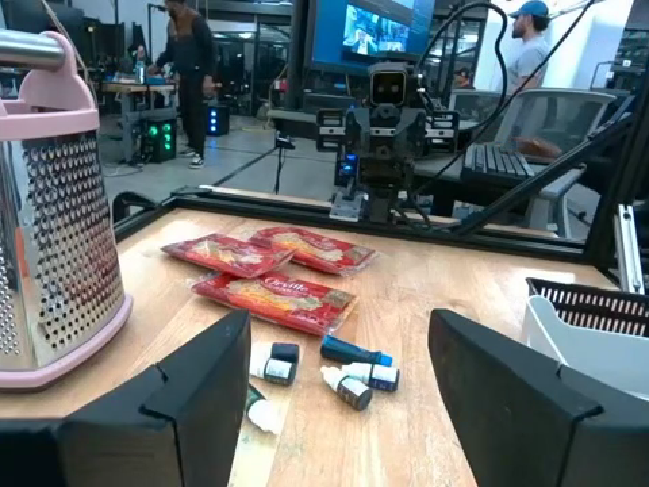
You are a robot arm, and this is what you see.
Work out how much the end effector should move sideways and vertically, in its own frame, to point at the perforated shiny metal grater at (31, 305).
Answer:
20.2 cm left, then 8.9 cm down
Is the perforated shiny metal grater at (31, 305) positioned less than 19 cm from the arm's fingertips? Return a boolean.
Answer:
false
